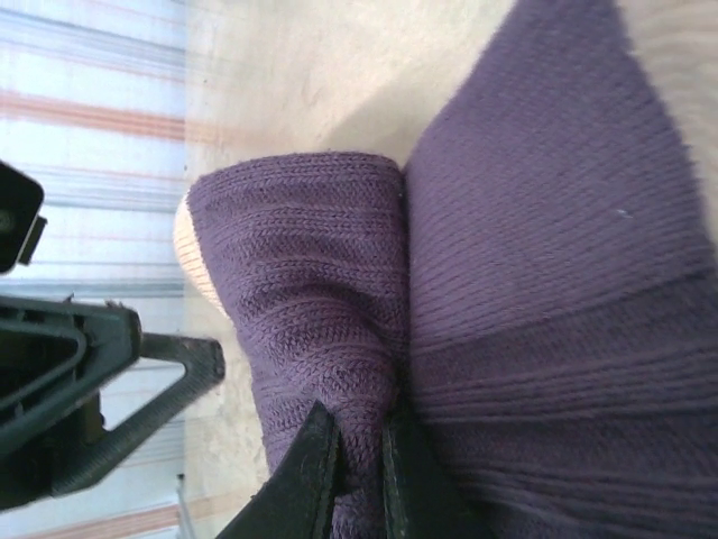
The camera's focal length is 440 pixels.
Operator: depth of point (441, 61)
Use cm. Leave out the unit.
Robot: 10.5
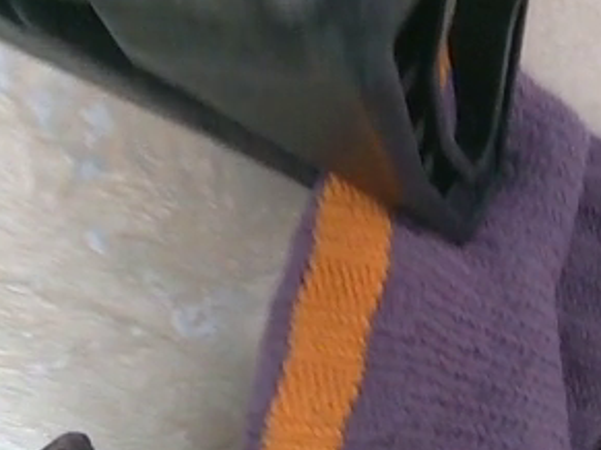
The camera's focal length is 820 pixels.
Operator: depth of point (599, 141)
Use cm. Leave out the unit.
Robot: 14.3
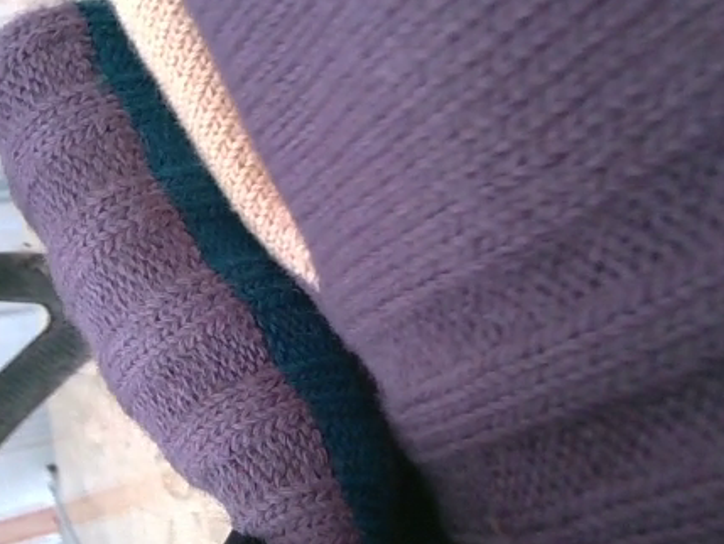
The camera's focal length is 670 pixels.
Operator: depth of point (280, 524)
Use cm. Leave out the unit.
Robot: 7.1
